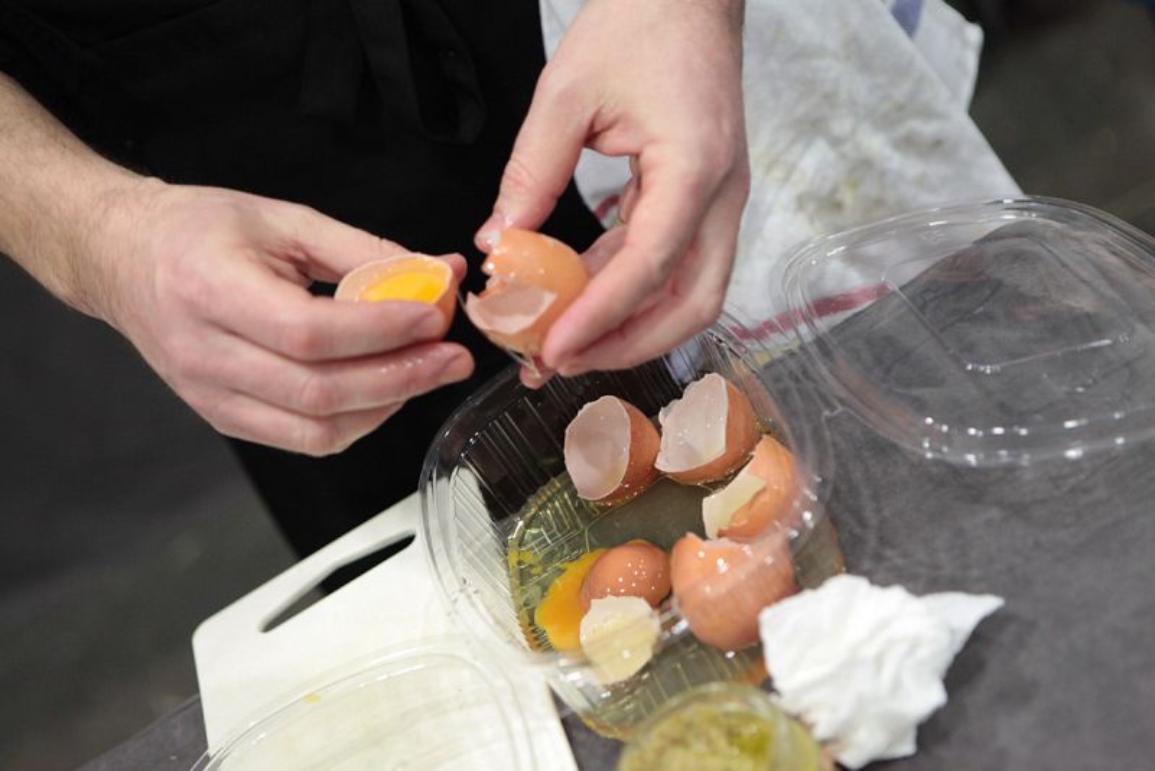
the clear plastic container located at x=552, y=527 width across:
16.3cm
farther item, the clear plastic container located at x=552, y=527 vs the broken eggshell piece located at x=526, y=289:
the clear plastic container
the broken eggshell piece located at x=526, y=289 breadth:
4.3cm
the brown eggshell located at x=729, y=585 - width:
4.3cm
